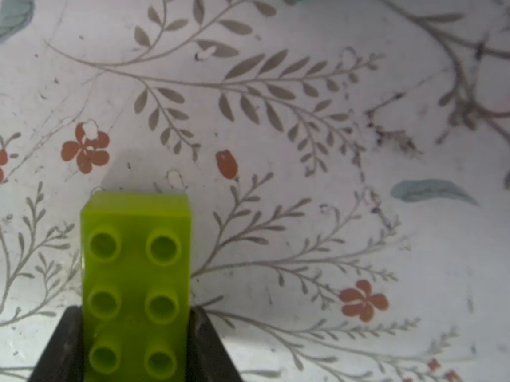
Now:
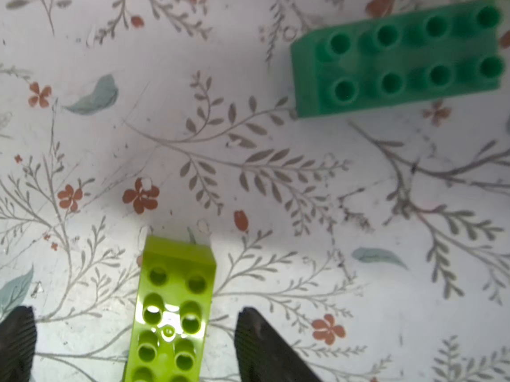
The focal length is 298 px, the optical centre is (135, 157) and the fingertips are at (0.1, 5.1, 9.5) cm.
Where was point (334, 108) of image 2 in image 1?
out of view
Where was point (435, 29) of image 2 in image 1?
out of view
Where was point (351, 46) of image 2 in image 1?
out of view
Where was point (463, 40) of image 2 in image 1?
out of view
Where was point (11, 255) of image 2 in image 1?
out of view
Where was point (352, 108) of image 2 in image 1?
out of view
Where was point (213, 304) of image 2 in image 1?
[198, 282]
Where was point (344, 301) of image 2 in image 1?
[383, 259]
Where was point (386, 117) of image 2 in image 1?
out of view
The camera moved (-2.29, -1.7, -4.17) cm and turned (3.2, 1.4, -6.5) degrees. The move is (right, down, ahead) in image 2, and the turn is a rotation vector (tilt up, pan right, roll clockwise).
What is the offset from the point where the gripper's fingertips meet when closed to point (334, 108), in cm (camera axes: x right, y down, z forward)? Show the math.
In image 1: out of view, so can't triangulate
Depth by eye ≈ 11.4 cm
Right of the camera ≈ 7.6 cm
Down from the camera ≈ -1.7 cm
Offset = (right, down, depth) - fingertips = (7.6, -1.7, 11.4) - (0.1, 5.1, 9.5) = (7.5, -6.8, 1.9) cm
Between the fingers? no
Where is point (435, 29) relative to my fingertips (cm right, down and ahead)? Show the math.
In image 1: out of view, so can't triangulate
Depth by eye ≈ 10.8 cm
Right of the camera ≈ 10.9 cm
Down from the camera ≈ -4.3 cm
Offset = (right, down, depth) - fingertips = (10.9, -4.3, 10.8) - (0.1, 5.1, 9.5) = (10.8, -9.4, 1.3) cm
Between the fingers? no
